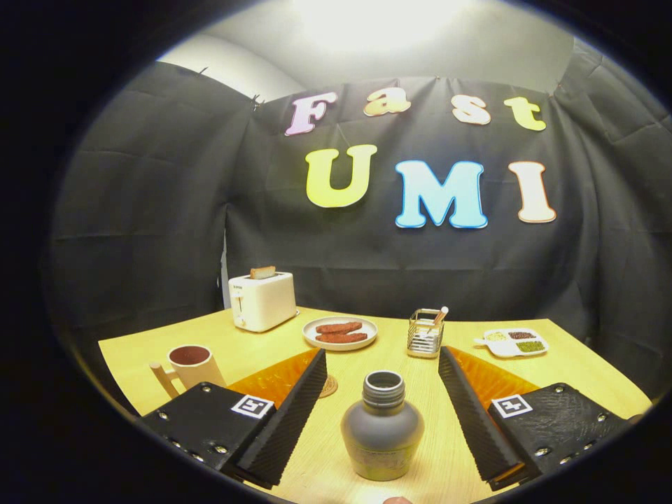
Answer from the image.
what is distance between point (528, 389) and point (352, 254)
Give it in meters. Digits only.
0.804
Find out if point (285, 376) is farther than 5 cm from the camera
yes
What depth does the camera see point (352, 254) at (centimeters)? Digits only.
85.9
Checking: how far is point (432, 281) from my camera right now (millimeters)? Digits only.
717
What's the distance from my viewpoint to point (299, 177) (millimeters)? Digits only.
990
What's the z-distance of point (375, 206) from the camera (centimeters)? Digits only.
81.9
